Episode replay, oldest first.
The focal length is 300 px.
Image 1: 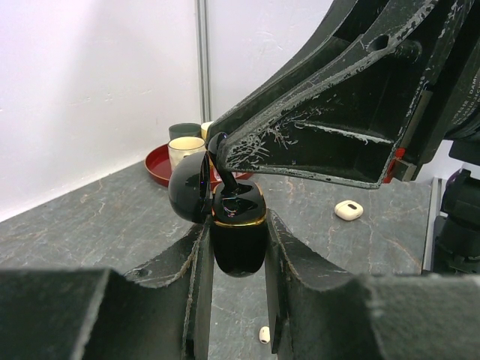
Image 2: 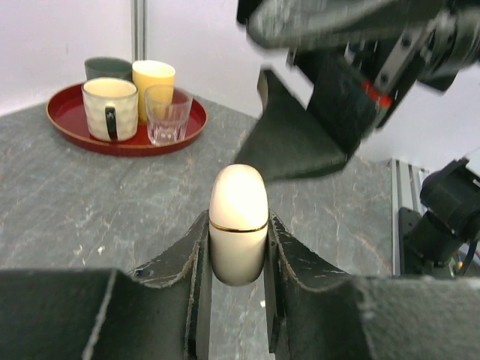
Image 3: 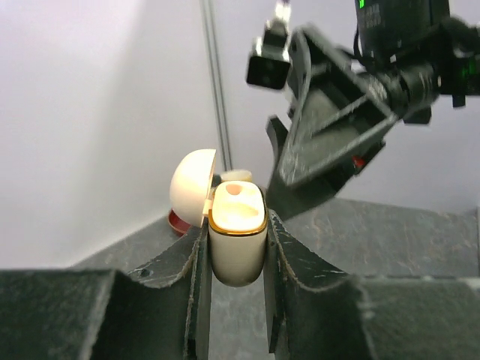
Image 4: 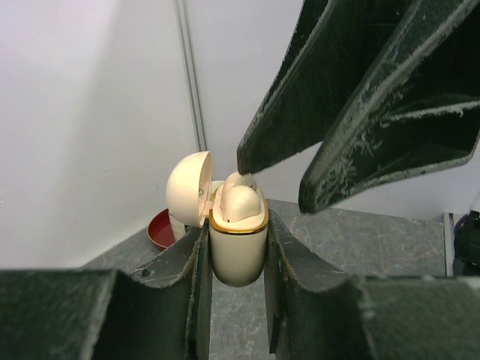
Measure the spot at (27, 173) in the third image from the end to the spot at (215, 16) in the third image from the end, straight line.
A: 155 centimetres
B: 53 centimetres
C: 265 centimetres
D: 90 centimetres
B
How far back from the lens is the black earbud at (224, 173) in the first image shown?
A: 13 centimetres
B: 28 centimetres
A
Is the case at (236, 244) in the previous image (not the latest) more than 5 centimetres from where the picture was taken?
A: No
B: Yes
B
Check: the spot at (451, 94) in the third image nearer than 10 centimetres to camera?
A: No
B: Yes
A
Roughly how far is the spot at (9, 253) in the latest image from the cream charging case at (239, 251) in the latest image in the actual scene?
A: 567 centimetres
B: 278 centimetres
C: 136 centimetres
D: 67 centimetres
D
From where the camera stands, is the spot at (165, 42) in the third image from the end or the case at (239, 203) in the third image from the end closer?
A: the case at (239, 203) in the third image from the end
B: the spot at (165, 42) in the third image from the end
A
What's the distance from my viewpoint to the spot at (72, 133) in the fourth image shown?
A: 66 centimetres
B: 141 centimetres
A
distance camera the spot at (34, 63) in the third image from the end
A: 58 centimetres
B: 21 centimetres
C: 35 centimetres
A
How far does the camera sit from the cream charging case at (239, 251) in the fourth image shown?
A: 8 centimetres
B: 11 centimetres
B
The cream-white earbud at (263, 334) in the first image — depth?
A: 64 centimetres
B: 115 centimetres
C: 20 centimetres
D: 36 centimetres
D
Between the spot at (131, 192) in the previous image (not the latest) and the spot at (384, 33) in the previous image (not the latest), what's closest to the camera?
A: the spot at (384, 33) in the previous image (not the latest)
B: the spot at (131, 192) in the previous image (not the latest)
A
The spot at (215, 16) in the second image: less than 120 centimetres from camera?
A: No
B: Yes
B
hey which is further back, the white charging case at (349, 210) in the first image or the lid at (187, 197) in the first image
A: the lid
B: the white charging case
B
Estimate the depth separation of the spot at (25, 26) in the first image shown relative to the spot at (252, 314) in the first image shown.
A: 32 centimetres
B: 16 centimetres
B
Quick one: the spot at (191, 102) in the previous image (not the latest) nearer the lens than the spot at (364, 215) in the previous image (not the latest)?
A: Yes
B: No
B
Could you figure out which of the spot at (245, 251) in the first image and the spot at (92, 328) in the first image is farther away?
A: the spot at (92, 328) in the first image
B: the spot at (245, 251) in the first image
B
